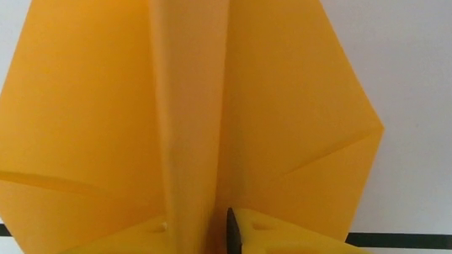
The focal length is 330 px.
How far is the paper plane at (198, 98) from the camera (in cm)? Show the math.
Real size ≈ 10.6 cm
Edges: (20, 38), (374, 157)
Size in pixels = √((374 − 20)² + (157 − 38)²) = 373 px
Distance = focal length × real size / size in pixels = 330 × 10.6 / 373 = 9.4 cm
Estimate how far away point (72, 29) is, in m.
0.10
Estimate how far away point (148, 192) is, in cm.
9.4
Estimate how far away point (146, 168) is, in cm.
9.5
